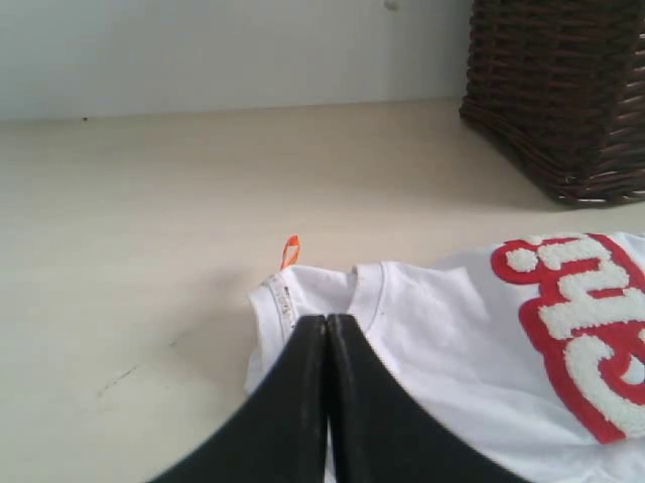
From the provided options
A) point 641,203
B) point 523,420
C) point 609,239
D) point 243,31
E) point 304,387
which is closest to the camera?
point 304,387

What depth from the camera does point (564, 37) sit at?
41.0cm

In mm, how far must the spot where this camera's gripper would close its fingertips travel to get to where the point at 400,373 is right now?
193

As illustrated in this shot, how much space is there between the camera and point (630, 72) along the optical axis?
37.7cm

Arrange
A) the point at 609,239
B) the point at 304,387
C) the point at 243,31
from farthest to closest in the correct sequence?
the point at 243,31 → the point at 609,239 → the point at 304,387

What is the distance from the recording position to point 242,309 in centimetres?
36.2

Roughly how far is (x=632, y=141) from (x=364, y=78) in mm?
327

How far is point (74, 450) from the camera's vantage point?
10.92 inches

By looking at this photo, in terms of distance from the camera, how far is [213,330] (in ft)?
1.137

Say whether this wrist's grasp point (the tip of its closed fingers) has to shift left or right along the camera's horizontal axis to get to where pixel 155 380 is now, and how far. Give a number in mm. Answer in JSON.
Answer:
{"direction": "left", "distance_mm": 105}

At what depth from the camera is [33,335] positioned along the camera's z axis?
1.138 ft

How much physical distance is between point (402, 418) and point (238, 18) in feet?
1.917

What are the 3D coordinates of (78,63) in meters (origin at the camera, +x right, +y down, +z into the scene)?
(-0.288, -0.184, 0.595)

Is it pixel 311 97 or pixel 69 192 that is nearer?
pixel 69 192

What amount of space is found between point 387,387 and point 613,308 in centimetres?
27.1

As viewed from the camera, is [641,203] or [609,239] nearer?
[609,239]

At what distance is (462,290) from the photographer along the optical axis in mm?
329

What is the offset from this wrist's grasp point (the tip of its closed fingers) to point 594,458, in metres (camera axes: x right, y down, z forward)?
(0.133, 0.086, 0.126)

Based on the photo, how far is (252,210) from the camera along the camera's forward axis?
18.33 inches

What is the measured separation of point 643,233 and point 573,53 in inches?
6.35

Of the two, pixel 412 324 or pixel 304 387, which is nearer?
pixel 304 387

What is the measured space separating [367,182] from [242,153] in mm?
151

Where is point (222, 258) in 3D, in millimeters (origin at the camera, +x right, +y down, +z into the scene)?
(-81, 32, 410)

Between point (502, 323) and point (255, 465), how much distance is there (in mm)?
274

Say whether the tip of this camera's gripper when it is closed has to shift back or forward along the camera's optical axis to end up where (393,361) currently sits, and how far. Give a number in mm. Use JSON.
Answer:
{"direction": "forward", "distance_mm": 182}

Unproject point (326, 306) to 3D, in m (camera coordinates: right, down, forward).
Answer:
(0.004, 0.058, 0.330)

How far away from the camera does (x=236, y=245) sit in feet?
1.392
